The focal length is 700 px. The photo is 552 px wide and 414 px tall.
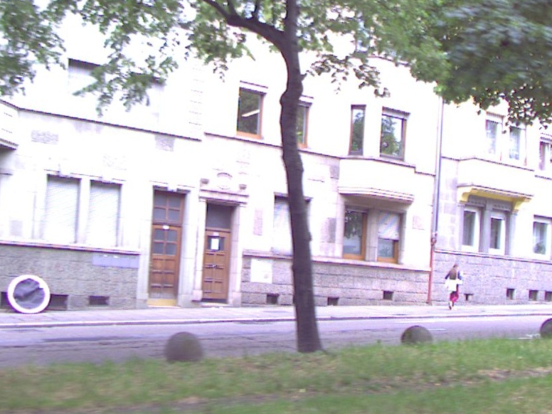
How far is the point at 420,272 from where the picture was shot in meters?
25.0

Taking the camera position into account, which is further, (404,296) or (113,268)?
(404,296)

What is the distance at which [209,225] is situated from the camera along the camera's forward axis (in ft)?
67.7

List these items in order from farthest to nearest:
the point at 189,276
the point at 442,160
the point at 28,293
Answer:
1. the point at 442,160
2. the point at 189,276
3. the point at 28,293

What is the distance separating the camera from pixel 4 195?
55.9 feet

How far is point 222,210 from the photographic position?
70.9 ft

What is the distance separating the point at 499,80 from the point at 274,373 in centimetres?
342

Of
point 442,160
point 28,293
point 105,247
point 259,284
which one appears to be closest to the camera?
point 28,293

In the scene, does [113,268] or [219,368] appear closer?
[219,368]

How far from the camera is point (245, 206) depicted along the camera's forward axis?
69.1 ft

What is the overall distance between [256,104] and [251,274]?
16.7ft

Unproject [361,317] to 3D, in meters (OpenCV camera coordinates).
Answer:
(2.29, 2.91, 19.17)

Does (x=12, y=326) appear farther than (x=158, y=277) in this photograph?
No

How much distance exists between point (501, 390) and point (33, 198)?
13703 millimetres

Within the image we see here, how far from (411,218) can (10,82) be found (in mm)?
16579

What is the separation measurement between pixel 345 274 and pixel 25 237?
10.5 m

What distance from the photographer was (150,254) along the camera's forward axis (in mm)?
19495

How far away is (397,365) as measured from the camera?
7.93m

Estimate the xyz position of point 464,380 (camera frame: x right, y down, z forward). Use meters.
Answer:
(1.90, 1.70, 7.15)

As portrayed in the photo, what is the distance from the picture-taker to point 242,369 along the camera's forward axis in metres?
7.17

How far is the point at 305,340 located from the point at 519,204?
68.4 ft

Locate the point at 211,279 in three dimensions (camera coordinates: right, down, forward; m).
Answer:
(-1.93, 2.10, 20.67)

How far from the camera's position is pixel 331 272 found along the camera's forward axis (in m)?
22.8
